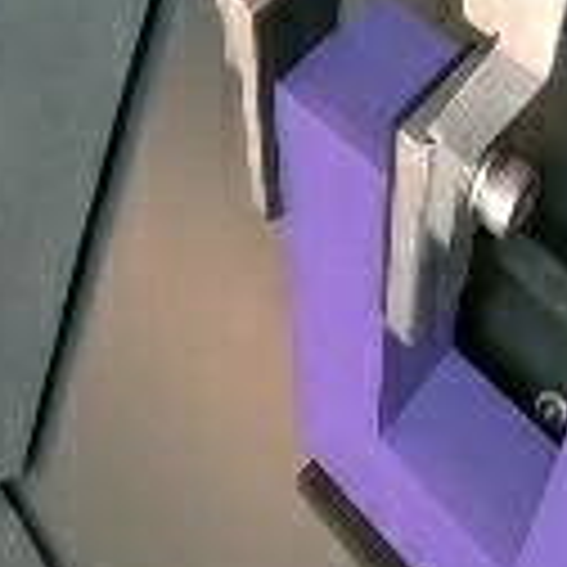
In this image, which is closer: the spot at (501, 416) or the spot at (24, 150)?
the spot at (501, 416)

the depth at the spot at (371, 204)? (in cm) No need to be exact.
roughly 13 cm

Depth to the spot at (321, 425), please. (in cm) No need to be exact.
roughly 19 cm

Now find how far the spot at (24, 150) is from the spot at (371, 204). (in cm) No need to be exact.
roughly 22 cm

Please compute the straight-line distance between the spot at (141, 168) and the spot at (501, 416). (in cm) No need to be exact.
roughly 18 cm

